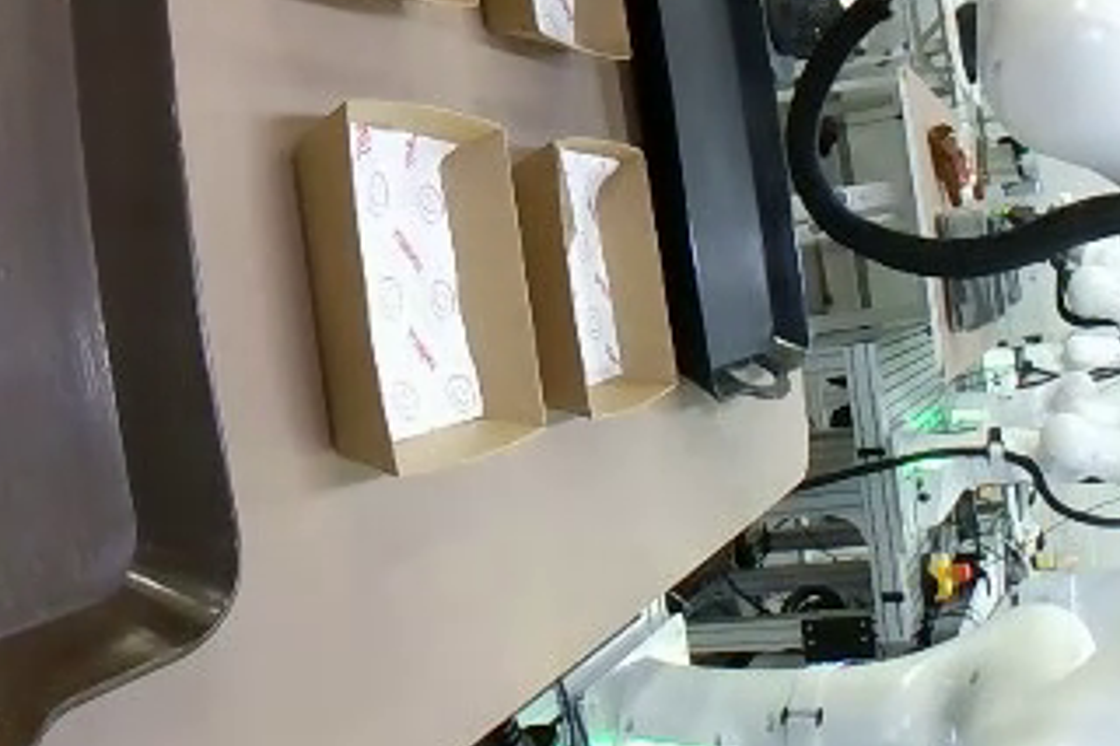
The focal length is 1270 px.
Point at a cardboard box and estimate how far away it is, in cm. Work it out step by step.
Position in the image: (624, 201)
Endpoints: (574, 137), (614, 411)
Span in pixels = sqrt((614 - 574)**2 + (411 - 137)**2) = 277 px
Physical span ~ 15.4 cm
Depth = focal length * physical span / span in pixels = 1270 * 15.4 / 277 = 70.6 cm
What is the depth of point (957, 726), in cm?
101.0
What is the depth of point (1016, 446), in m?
2.733
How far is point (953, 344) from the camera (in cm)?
269.4
